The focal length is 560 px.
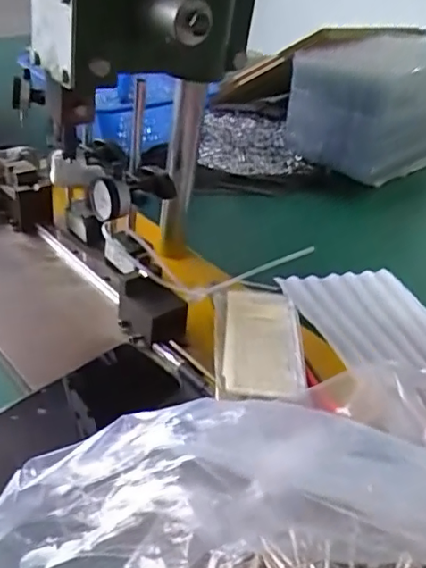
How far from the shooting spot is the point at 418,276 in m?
0.90

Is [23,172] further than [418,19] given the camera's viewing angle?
No

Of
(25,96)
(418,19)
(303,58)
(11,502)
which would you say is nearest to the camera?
(11,502)

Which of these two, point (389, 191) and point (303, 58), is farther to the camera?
point (389, 191)

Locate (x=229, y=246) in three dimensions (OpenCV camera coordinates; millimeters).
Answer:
(25, -58, 891)

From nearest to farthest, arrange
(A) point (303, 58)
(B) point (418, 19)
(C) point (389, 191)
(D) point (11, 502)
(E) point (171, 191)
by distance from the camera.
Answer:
(D) point (11, 502) → (E) point (171, 191) → (A) point (303, 58) → (C) point (389, 191) → (B) point (418, 19)

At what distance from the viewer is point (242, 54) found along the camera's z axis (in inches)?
20.54

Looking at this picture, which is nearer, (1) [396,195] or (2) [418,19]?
(1) [396,195]

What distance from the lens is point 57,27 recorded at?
17.30 inches

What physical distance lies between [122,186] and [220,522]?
0.28 meters

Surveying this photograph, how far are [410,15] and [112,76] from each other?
2.731ft

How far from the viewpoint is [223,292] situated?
53.3 centimetres

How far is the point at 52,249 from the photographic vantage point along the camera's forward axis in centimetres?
63.3

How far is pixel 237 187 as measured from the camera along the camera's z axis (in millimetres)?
804

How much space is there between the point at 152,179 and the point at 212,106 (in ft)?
1.75

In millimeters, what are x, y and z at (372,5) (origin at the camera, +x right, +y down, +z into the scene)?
(276, -481, 991)

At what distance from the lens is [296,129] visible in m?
0.87

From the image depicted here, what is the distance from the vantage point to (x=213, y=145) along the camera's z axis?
90.4cm

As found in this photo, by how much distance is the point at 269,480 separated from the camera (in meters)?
0.37

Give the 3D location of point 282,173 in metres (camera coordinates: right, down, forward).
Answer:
(0.107, -0.169, 0.872)

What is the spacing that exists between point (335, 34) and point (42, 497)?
77.1 cm

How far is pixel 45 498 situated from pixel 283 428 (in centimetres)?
15.8

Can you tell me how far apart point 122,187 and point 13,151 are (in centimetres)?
32.6
